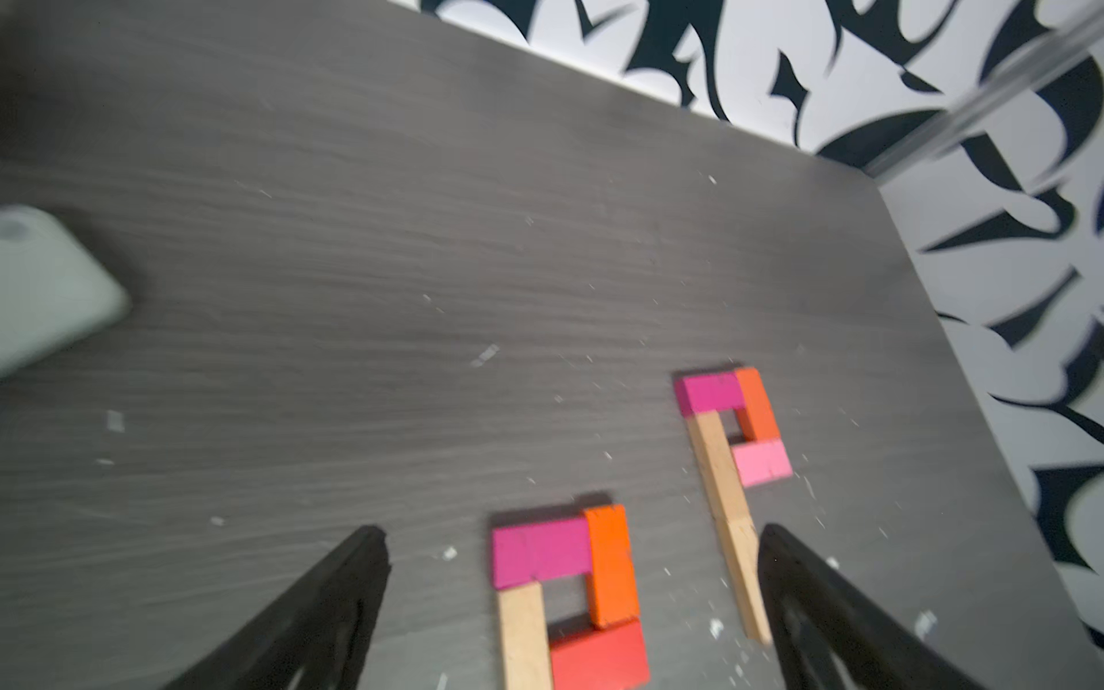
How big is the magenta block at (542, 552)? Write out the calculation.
Physical size ≈ 6.0 cm
Edges: (492, 559), (589, 546)
Apparent size = √((589 − 492)² + (559 − 546)²) = 98 px
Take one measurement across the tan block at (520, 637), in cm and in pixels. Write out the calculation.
Physical size ≈ 2.5 cm
Edges: (501, 640), (547, 635)
Apparent size = √((547 − 501)² + (640 − 635)²) = 46 px
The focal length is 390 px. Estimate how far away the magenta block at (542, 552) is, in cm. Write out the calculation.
Depth = focal length × physical size / apparent size = 390 × 6.0 / 98 = 23.9 cm
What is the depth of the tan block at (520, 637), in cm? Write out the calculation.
Depth = focal length × physical size / apparent size = 390 × 2.5 / 46 = 21.2 cm
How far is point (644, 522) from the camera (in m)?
0.277
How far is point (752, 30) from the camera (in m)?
0.465
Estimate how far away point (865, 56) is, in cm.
50.6
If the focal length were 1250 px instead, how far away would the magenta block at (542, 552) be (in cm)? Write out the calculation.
Depth = focal length × physical size / apparent size = 1250 × 6.0 / 98 = 76.5 cm
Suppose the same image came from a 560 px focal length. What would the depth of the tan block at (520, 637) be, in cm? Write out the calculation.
Depth = focal length × physical size / apparent size = 560 × 2.5 / 46 = 30.4 cm
